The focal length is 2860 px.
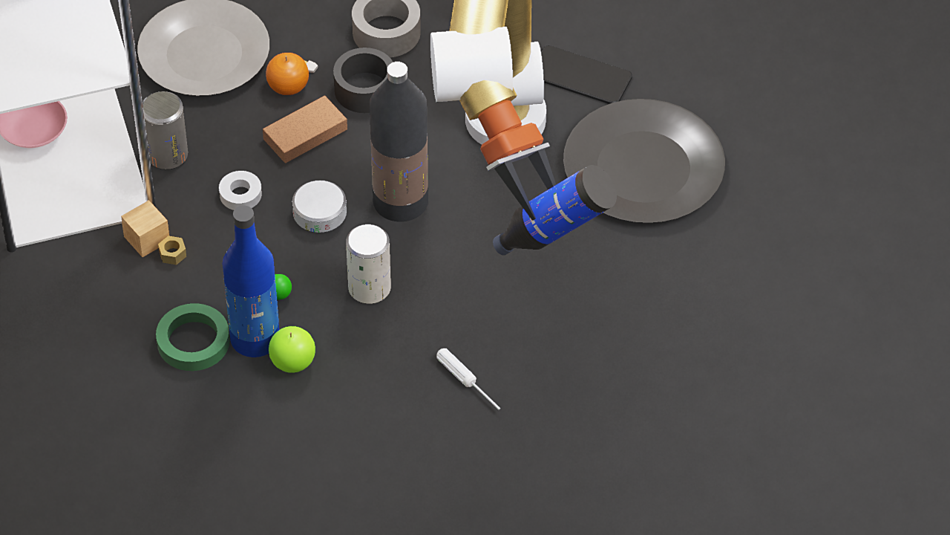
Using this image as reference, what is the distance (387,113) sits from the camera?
14.240 ft

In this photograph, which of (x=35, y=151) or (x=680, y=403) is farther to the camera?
(x=35, y=151)

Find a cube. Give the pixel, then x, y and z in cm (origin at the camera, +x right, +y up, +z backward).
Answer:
(145, 228), at (-51.4, 6.1, -445.1)

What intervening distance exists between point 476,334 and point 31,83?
30.45 inches

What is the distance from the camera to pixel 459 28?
408.2 cm

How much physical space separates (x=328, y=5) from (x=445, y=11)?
198mm

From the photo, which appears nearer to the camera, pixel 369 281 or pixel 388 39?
pixel 369 281

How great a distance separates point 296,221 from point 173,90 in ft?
1.11

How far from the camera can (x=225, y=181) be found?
4553 mm

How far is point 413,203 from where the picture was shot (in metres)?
4.50

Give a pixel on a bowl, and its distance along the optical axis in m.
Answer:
(33,125), 4.637 m

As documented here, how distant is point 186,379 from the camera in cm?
433.8

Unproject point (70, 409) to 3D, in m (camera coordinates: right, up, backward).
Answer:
(-0.608, -0.214, -4.302)

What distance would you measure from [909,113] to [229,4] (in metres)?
1.14

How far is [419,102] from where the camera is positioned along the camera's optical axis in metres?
4.35

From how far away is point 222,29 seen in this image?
477.6 cm

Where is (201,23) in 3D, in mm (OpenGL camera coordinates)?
(-457, 408, -4782)

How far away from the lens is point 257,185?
179.07 inches

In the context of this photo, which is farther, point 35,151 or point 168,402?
point 35,151
